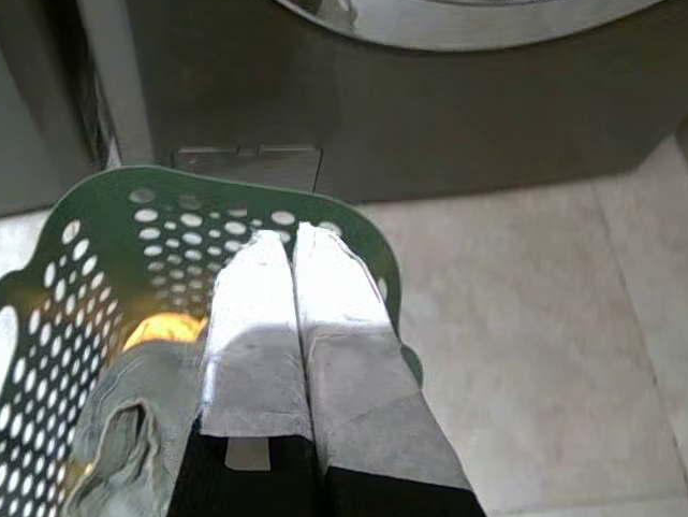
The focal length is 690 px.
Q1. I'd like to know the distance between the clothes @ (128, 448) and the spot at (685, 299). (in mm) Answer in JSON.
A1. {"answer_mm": 707}

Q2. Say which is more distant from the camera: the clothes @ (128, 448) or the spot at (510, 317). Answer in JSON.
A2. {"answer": "spot at (510, 317)"}

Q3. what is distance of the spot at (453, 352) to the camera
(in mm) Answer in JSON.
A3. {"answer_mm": 859}

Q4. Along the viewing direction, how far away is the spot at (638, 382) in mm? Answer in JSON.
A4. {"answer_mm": 888}

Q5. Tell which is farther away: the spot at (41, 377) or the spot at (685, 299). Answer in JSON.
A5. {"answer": "spot at (685, 299)"}

